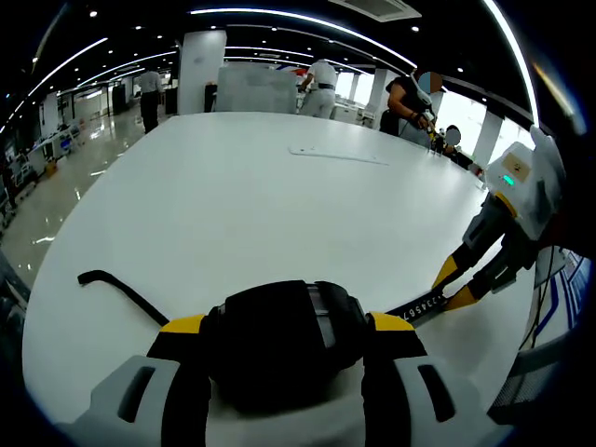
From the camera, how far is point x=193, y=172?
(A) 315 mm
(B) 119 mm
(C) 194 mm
(A)
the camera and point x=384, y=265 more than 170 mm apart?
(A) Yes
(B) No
(A)
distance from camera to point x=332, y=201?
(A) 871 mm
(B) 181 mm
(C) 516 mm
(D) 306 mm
(D)
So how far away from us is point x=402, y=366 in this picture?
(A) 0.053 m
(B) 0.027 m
(A)
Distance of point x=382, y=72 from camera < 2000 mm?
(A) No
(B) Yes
(A)
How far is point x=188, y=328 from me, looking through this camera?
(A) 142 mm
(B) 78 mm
(B)
